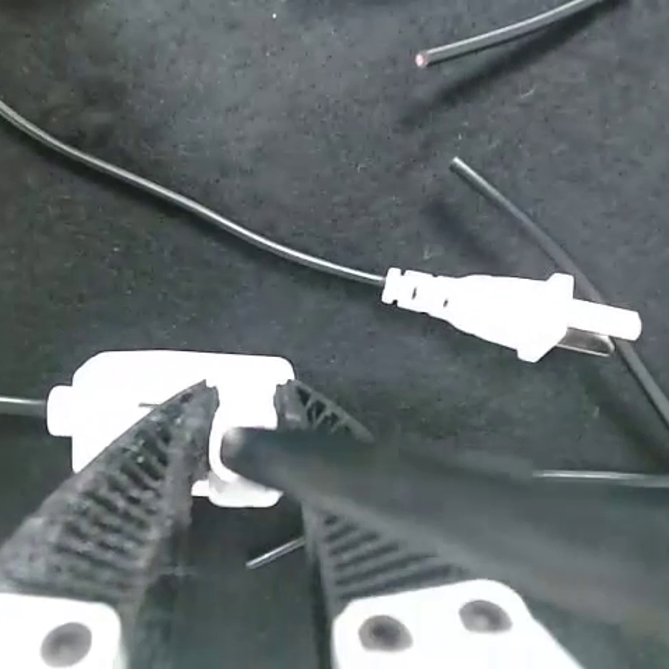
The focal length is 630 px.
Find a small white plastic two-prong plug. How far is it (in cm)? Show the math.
Pixel: (530, 317)
Edge pixels: (510, 347), (513, 277)
Size in the image = sqrt((513 - 510)**2 + (347 - 277)**2) = 70 px
Physical size ~ 1.5 cm
Distance = focal length * physical size / size in the image = 630 * 1.5 / 70 = 13.5 cm
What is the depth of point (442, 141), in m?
0.141
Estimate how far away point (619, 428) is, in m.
0.149
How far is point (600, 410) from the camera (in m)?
0.148
